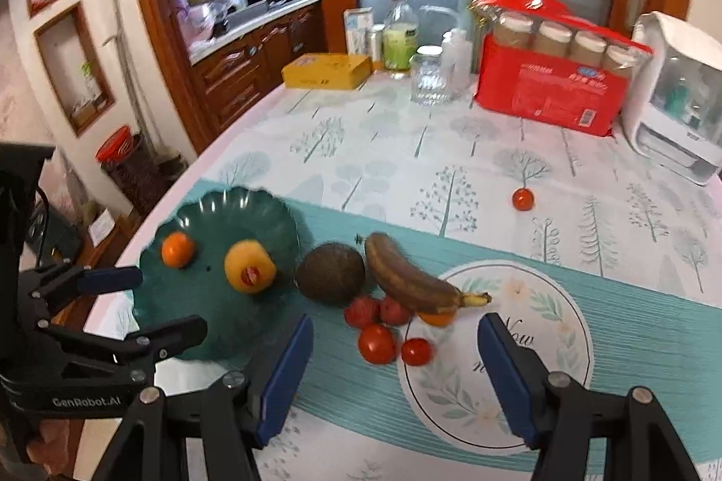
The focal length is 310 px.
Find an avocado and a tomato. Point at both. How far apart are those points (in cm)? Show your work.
Avocado: at (331, 275), depth ≈ 26.9 cm
Tomato: at (375, 341), depth ≈ 25.6 cm
Difference across the image ≈ 6.9 cm
Depth difference = 26.9 - 25.6 = 1.3 cm
Distance = √(difference across the image² + depth difference²) = √(6.9² + 1.3²) = 7.0 cm
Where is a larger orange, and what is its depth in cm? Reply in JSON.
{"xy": [176, 247], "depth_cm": 30.8}
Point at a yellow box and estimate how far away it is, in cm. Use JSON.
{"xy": [322, 69], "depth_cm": 57.7}
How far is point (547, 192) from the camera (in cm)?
40.0
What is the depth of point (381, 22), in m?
0.63
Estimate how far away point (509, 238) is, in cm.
35.3
